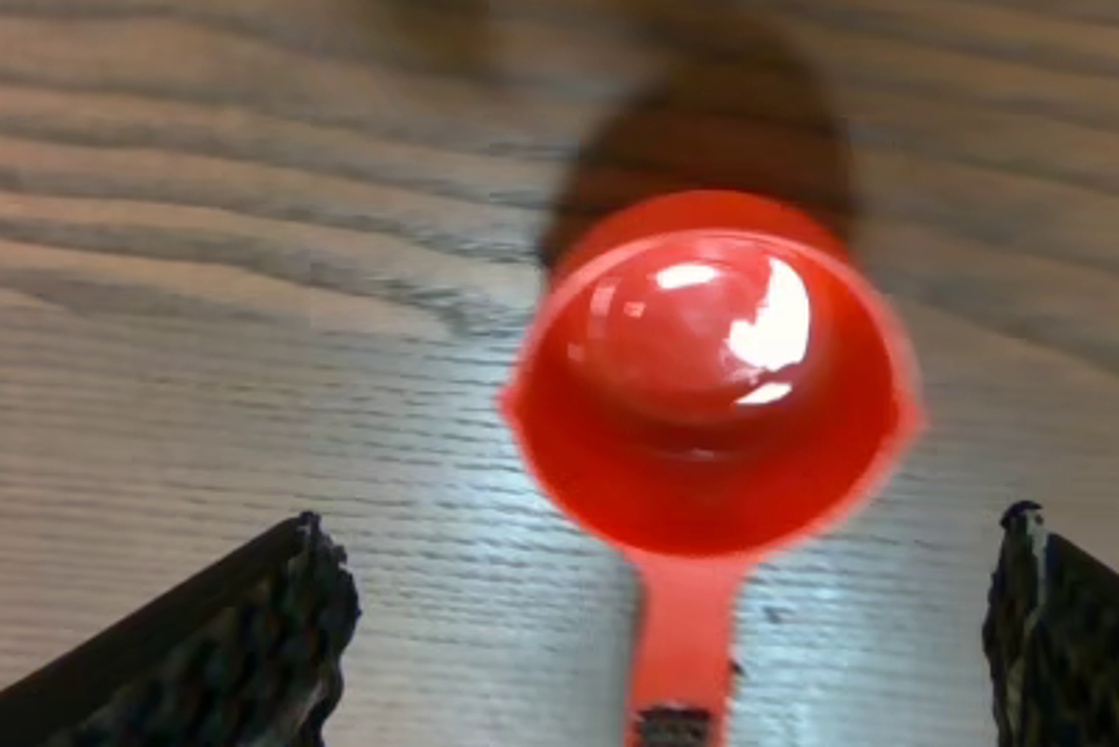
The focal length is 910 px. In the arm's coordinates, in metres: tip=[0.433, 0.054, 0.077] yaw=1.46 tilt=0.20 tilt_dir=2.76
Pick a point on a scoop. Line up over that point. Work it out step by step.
Scoop: pixel (711, 387)
Going straight down, the gripper lands at: (650, 330)
Error right in the image: about 0.011 m
Error up in the image: about -0.013 m
Image right, in the arm's axes = (cos(yaw), sin(yaw)) = (cos(1.46), sin(1.46)) = (0.111, 0.994)
Image up, in the arm's axes = (-sin(yaw), cos(yaw)) = (-0.994, 0.111)
Move = error right * image right + error up * image up = 0.011 * (0.111, 0.994) + (-0.013) * (-0.994, 0.111) = (0.014, 0.009) m
Goal = tip + move = (0.433, 0.054) + (0.014, 0.009) = (0.447, 0.063) m
Length of the move = sqrt(0.014^2 + 0.009^2) = 0.017 m
Lined up already (within 0.02 m)? 0.017 < 0.02, so yes
